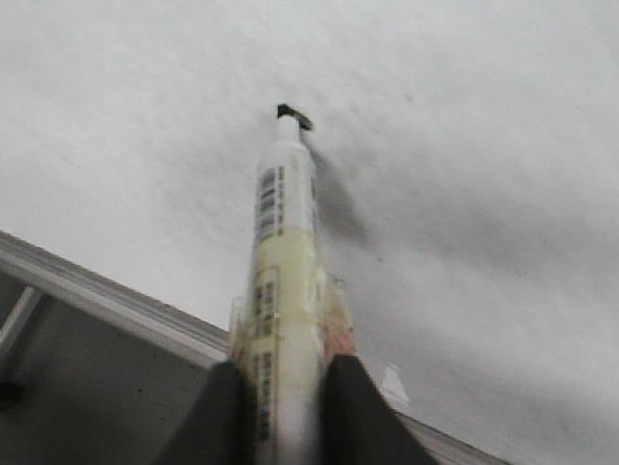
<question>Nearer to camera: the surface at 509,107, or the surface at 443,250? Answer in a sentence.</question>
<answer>Of the surface at 509,107 and the surface at 443,250, the lower depth value goes to the surface at 509,107.</answer>
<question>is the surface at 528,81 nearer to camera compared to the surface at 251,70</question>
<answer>yes</answer>
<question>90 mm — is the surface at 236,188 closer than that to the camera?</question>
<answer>no</answer>
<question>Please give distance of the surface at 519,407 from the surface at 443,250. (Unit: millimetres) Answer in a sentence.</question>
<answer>The segment joining the surface at 519,407 and the surface at 443,250 has a length of 54 mm.</answer>
